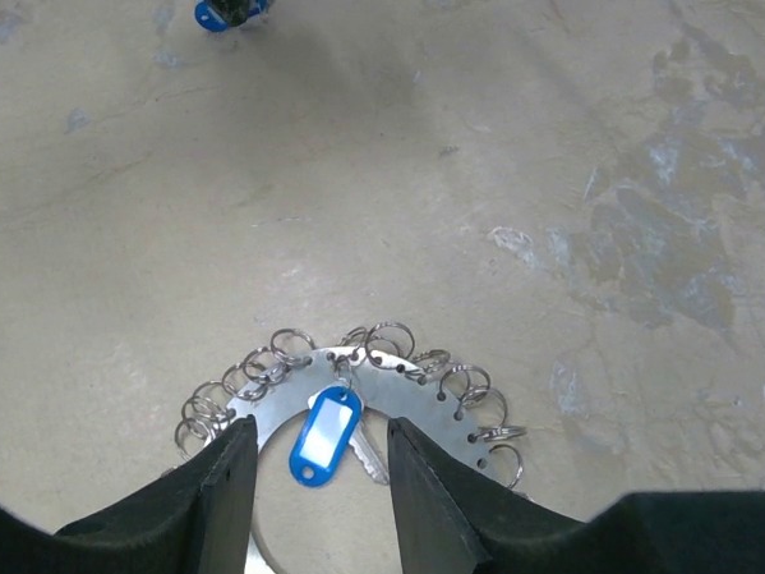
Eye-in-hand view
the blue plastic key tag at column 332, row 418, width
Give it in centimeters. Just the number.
2.1
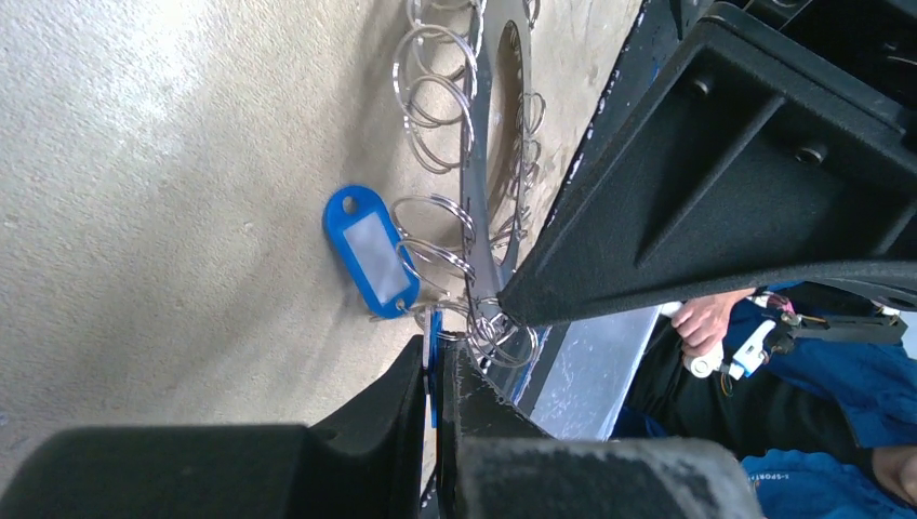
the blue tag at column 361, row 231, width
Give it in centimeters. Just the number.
2.0
